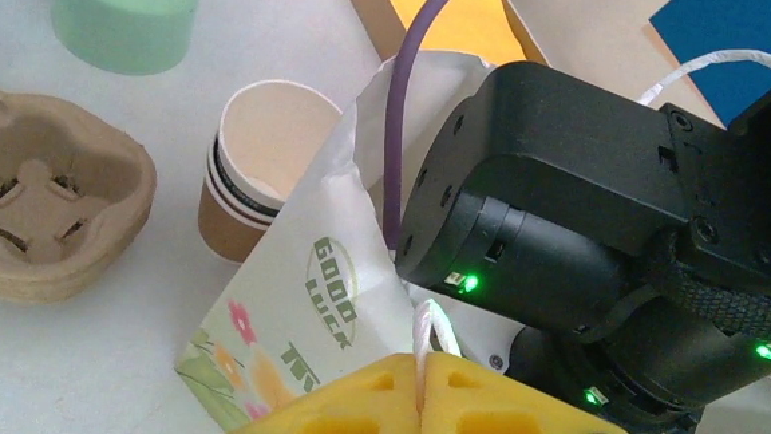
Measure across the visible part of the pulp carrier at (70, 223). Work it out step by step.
Real span ~ 11.6 cm
Edges: (70, 102), (70, 296)
Span in pixels = 296 - 102 = 194 px
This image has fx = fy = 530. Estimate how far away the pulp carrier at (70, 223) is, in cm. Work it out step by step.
Distance from the camera = focal length * real span / span in pixels = 530 * 11.6 / 194 = 31.7 cm
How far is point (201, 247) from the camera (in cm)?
39.2
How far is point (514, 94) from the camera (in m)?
0.13
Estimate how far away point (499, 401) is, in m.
0.07
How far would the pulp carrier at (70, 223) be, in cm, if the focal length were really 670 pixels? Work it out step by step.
Distance from the camera = focal length * real span / span in pixels = 670 * 11.6 / 194 = 40.1 cm
